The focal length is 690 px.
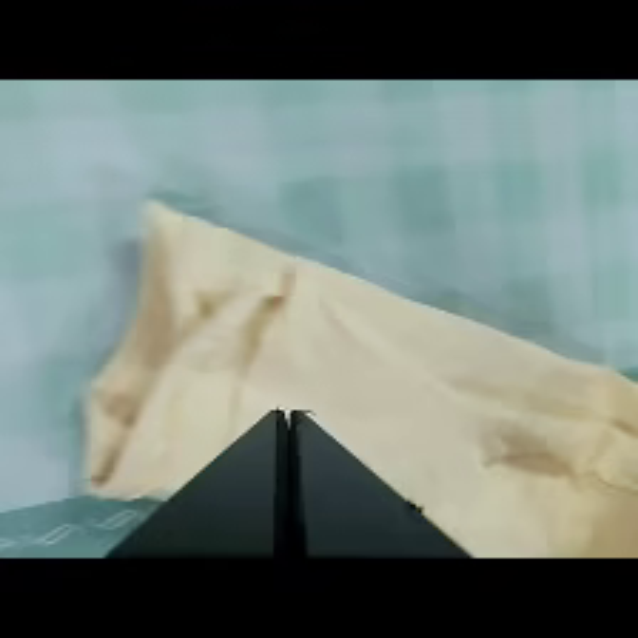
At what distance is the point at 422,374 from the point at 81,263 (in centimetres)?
22.6

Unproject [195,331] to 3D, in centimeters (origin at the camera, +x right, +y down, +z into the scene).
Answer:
(-5.8, 0.1, 39.1)

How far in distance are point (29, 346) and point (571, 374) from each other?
14.64 inches

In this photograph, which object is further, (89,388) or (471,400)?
(471,400)

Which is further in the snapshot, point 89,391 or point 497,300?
point 497,300

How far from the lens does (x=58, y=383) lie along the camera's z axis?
0.37m

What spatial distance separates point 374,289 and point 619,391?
0.23 metres

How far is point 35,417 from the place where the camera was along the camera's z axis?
366 millimetres

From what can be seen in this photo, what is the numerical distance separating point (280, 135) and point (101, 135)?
10.3cm

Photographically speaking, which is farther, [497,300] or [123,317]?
[497,300]

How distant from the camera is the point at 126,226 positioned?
37.2cm

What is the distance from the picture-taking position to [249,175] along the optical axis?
39.6 cm

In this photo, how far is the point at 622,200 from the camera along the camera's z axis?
515mm

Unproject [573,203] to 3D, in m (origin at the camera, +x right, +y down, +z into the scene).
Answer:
(0.201, -0.092, 0.496)

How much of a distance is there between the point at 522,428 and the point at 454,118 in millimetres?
220

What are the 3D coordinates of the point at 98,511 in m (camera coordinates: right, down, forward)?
(-0.112, 0.102, 0.386)

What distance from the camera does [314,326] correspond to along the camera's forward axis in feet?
1.37

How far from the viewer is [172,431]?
397 mm

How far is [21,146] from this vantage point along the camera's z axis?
1.135ft

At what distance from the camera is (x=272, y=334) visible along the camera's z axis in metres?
0.41

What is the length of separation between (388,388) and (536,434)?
0.13m
